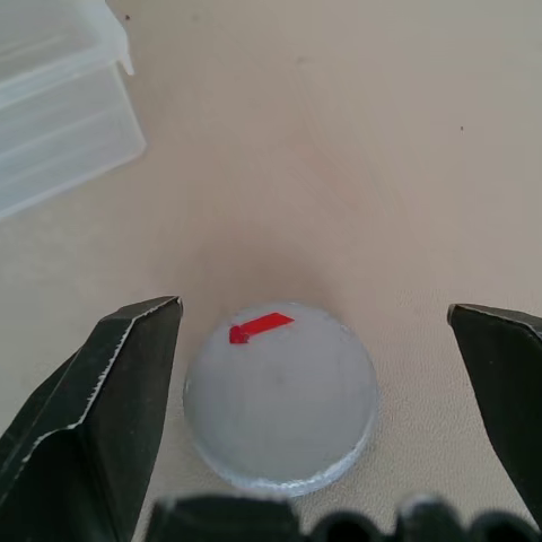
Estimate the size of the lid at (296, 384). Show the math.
Physical size ≈ 4.5 cm
Edge pixels: (212, 469), (350, 331)
Size in the image = sqrt((350 - 212)^2 + (469 - 331)^2) = 195 px
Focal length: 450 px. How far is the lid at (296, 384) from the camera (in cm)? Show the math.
Depth = focal length * physical size / size in the image = 450 * 4.5 / 195 = 10.4 cm
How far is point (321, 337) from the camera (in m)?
0.110
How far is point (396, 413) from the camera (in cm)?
11.1
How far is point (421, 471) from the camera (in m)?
0.103
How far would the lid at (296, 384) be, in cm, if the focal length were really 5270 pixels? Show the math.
Depth = focal length * physical size / size in the image = 5270 * 4.5 / 195 = 121.6 cm
